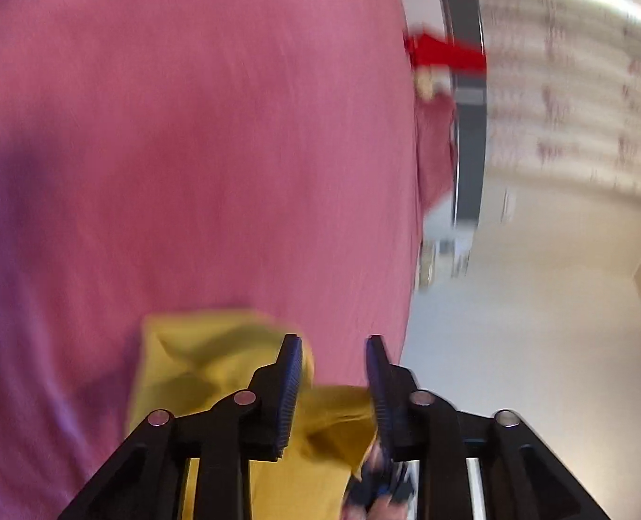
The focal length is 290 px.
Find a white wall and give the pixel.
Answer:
(544,326)

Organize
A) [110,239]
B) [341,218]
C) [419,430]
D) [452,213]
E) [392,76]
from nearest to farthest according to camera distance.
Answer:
1. [419,430]
2. [110,239]
3. [341,218]
4. [392,76]
5. [452,213]

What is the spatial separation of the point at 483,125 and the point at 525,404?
5.949ft

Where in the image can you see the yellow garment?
(201, 363)

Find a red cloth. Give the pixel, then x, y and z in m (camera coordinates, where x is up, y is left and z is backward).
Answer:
(445, 51), at (1.060, -0.613, -1.077)

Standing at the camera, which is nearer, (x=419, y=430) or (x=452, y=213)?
(x=419, y=430)

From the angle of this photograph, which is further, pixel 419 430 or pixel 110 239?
pixel 110 239

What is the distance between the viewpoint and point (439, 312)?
2.118 m

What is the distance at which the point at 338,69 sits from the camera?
0.914 ft

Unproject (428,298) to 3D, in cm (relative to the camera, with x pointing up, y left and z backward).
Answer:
(-31.1, -88.2, -223.0)

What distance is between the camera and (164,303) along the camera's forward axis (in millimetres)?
116

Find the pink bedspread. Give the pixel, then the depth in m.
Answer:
(192, 138), 0.121 m

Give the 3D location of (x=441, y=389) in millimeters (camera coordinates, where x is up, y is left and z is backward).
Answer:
(-868, -809, -1684)

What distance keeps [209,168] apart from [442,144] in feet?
5.121

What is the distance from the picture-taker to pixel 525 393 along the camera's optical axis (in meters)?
1.450

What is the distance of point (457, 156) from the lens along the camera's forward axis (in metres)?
1.563

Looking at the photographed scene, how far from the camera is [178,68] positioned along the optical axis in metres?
0.102

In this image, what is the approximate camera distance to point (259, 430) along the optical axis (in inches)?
2.68

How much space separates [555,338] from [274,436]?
96.29 inches

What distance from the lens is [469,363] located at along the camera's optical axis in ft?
5.746

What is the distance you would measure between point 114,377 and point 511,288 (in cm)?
255.8
